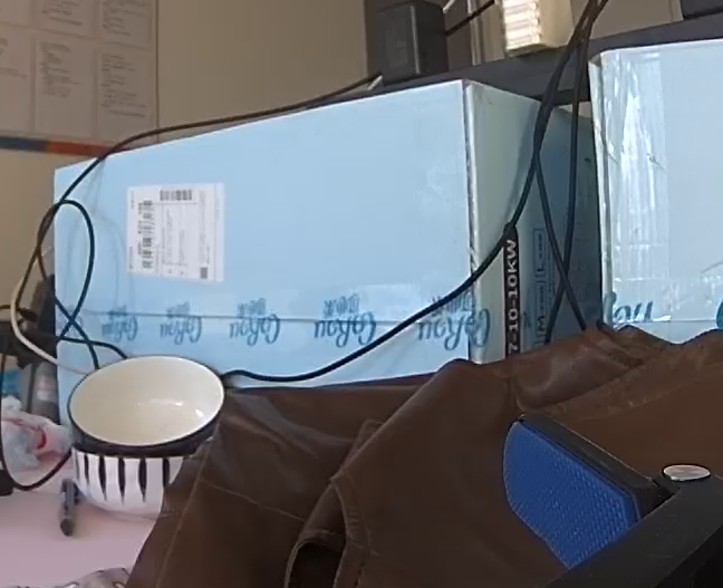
Determine whether the point at [243, 415] is located at a distance greater than 0.65 metres from the camera.
Answer:
Nope
i need the depth for the point at [63, 150]
(Unit: m) Just the number.
Answer:
2.290
What is the distance between the camera and the point at [665, 320]? (Unit: m) Just the number.
Answer:
0.399
How far off is the point at [381, 1] from whoever took this picture? (Unit: m) Just the number.
Answer:
3.579
What's the camera's distance to the point at [581, 89]? (Unit: m) Just the number.
Answer:
0.503
